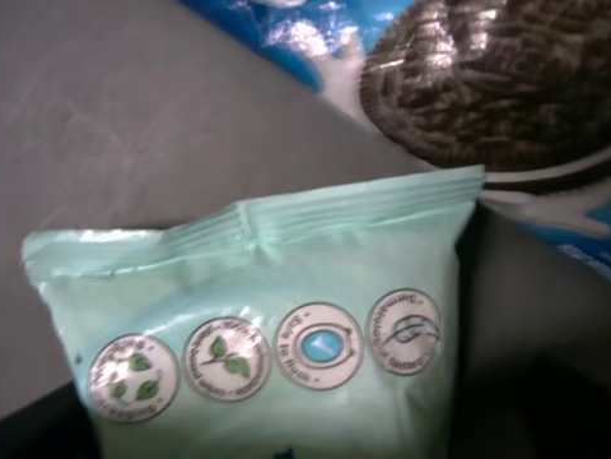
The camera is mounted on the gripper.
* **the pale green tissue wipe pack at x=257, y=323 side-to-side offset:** Left: 0.012 m.
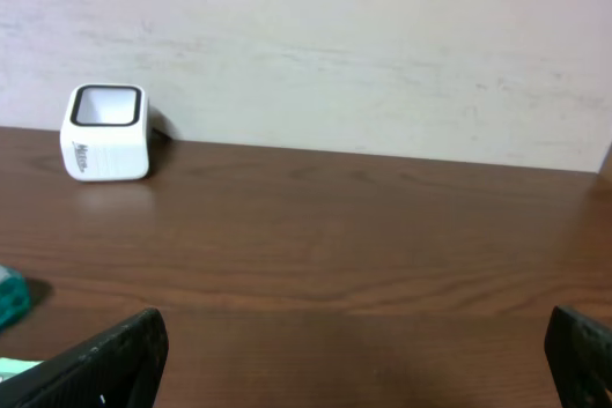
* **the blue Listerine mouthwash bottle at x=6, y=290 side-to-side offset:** Left: 0.244 m.
